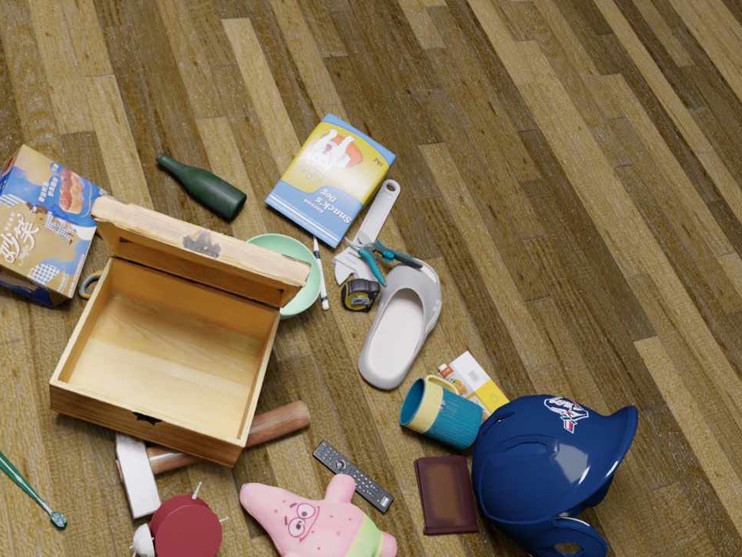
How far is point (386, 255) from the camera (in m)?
1.22
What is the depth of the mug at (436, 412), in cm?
114.5
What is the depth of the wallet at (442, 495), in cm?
110.9
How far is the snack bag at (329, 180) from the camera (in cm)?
129.2
